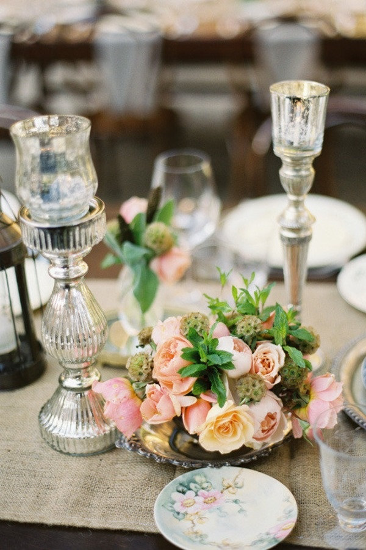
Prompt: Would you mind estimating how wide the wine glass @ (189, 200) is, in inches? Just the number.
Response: 2.9

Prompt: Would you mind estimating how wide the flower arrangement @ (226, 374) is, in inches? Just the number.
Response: 9.1

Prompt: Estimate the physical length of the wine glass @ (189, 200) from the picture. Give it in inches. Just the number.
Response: 8.2

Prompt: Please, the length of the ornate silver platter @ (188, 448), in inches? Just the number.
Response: 6.9

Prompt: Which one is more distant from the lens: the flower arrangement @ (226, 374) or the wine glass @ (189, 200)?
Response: wine glass

